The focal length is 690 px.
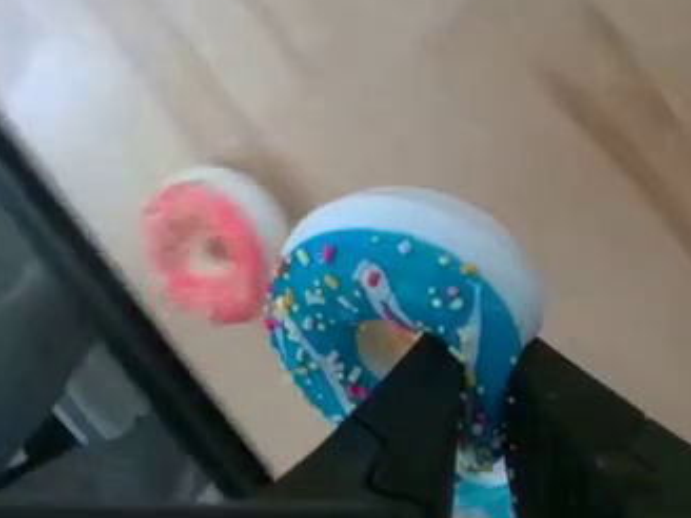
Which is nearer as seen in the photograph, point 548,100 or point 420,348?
point 420,348

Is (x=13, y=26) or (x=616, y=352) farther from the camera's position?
(x=13, y=26)

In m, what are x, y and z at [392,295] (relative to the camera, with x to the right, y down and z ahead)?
(0.007, 0.005, 0.095)

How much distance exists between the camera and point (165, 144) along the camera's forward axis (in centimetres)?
21.8

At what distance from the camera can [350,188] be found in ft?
0.61

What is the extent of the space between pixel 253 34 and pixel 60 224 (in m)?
0.12

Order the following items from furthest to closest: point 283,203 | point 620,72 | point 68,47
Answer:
point 68,47, point 283,203, point 620,72

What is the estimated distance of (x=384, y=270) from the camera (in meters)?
0.10

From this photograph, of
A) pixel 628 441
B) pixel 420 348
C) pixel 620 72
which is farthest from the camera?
pixel 620 72

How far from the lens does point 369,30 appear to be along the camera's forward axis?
0.17 m

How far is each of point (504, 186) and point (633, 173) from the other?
3.1 cm

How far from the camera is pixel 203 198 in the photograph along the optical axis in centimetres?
19.5

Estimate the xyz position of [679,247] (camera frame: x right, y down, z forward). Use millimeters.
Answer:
(75, -3, 143)

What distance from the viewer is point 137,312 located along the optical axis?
0.26 meters

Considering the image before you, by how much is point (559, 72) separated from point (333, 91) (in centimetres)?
6.0

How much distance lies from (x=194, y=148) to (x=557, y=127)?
112mm

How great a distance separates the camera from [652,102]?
135 mm

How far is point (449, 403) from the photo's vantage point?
73 mm

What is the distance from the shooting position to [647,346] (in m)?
0.16

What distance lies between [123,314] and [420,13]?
164 mm

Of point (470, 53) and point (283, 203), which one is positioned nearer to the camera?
point (470, 53)

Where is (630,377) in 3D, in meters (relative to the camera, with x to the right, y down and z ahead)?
(0.071, 0.029, 0.161)

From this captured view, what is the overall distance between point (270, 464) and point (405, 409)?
0.635ft
